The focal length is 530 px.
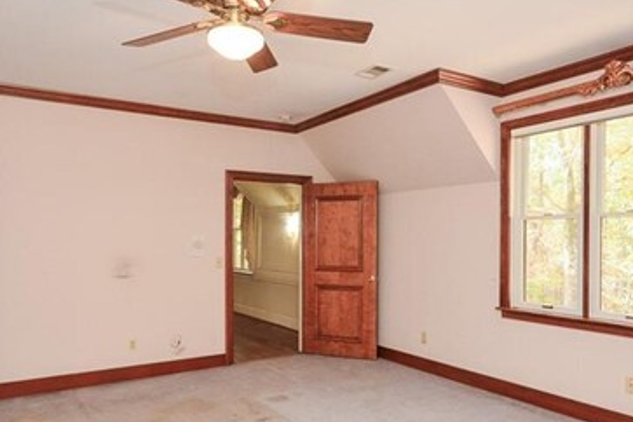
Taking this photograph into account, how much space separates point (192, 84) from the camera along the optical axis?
4.48 m

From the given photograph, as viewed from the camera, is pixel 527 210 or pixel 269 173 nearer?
pixel 527 210

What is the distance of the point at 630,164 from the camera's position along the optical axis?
3.71 m

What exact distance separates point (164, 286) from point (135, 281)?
0.29 m

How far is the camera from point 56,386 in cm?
447

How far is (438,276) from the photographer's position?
5.09m

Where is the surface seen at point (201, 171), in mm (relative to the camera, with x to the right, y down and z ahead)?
(-1154, -375, 5375)

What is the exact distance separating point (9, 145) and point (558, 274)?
4597mm

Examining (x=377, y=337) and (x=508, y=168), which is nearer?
(x=508, y=168)

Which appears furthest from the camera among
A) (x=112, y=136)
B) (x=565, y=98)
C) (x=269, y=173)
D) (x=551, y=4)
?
(x=269, y=173)

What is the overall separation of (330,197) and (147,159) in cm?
198

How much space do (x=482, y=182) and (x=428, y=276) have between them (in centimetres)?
110

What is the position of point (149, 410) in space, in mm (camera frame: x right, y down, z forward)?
(-1276, 1529, 3928)

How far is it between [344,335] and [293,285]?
194cm

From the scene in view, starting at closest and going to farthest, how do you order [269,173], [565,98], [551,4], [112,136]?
[551,4]
[565,98]
[112,136]
[269,173]

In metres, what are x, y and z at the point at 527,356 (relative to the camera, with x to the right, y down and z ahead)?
(1.70, 1.18, 4.17)

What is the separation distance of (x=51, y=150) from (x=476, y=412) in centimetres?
413

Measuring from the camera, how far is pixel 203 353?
523 cm

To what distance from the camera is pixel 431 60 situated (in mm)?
3881

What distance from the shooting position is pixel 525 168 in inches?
176

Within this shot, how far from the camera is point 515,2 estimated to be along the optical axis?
297 cm

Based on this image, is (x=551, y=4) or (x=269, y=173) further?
(x=269, y=173)

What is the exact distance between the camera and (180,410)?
3.93 m
